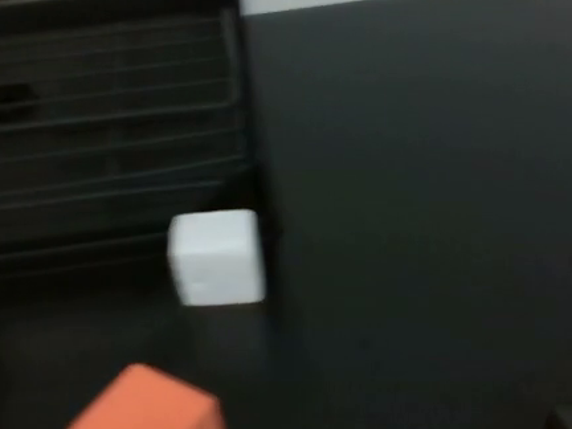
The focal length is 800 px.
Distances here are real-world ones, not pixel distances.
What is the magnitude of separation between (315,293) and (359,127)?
148mm

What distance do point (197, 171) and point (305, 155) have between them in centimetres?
6.4

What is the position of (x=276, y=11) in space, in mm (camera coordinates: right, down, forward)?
(-8, -163, 655)

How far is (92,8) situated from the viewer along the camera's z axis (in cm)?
32.2

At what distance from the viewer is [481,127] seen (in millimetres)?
487

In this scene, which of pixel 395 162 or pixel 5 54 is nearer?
pixel 395 162

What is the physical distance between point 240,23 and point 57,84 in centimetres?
22.9

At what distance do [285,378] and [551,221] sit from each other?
0.550ft

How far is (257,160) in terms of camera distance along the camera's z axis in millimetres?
415

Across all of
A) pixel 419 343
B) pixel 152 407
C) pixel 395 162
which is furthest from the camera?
pixel 395 162

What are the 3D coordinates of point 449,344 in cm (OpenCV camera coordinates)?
(7.1, 5.7, 35.0)

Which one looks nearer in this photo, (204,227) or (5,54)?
(204,227)

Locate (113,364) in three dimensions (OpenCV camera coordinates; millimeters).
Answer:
(-76, 66, 349)

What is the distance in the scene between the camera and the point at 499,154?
1.521ft

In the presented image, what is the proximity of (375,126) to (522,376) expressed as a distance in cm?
20.5

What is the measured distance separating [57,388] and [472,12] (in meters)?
0.42

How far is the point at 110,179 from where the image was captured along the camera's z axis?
443 millimetres

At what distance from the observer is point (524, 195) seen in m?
0.43

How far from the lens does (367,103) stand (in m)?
0.51

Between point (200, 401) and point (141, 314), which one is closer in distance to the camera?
point (200, 401)

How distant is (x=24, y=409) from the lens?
1.089 ft

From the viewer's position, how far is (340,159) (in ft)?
1.53

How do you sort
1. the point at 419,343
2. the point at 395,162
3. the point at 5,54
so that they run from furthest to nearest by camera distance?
the point at 5,54 → the point at 395,162 → the point at 419,343
